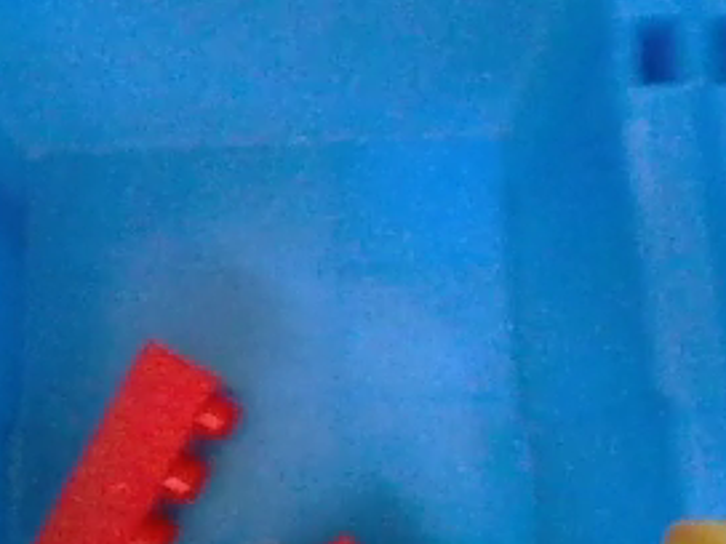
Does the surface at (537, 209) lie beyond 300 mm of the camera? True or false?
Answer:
false
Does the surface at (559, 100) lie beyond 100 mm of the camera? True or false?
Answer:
true
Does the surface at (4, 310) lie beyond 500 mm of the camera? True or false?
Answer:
false
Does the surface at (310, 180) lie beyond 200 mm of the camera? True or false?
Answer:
true
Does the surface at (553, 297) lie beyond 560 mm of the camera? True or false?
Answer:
false
